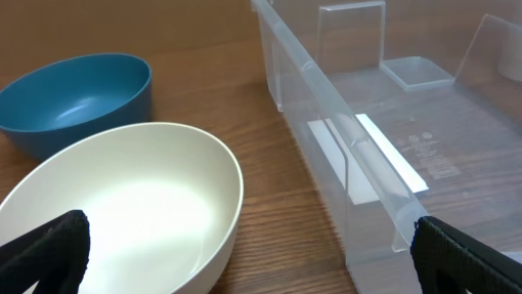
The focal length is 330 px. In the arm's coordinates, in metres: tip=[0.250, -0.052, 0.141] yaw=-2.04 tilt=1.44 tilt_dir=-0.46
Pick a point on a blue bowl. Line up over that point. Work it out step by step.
Blue bowl: at (84, 95)
Going straight down, the gripper lands: below the picture
Gap right in the picture ≈ -0.233 m
Gap up in the picture ≈ 0.318 m
Picture right, in the arm's axes = (cos(yaw), sin(yaw)) = (cos(-2.04), sin(-2.04)) = (-0.452, -0.892)
Picture up, in the arm's axes = (-sin(yaw), cos(yaw)) = (0.892, -0.452)
Move = gap right * picture right + gap up * picture up = -0.233 * (-0.452, -0.892) + 0.318 * (0.892, -0.452) = (0.389, 0.064) m
Goal = tip + move = (0.250, -0.052) + (0.389, 0.064) = (0.639, 0.012) m
Distance to move = sqrt(0.389^2 + 0.064^2) = 0.394 m
Lined up before moving (within 0.02 m)? 0.394 >= 0.02, so no
